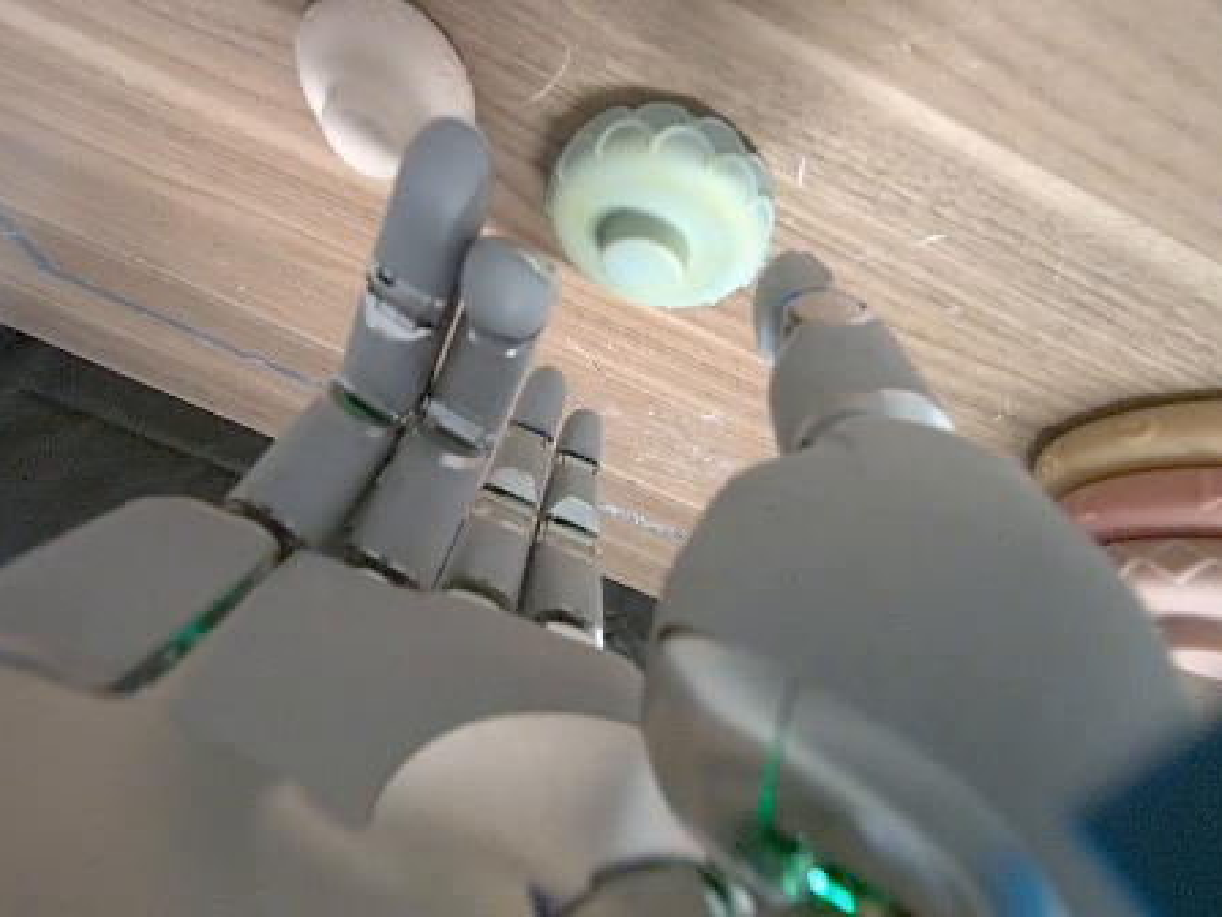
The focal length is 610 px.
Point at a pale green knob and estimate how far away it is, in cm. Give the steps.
Pixel: (661, 203)
Edge pixels: (549, 177), (772, 233)
Size in pixels = sqrt((772 - 549)**2 + (233 - 177)**2) = 230 px
Actual size ~ 6.1 cm
Depth = focal length * actual size / size in pixels = 610 * 6.1 / 230 = 16.2 cm
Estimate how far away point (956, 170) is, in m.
0.144
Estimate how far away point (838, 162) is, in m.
0.153
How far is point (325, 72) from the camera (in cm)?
15.8
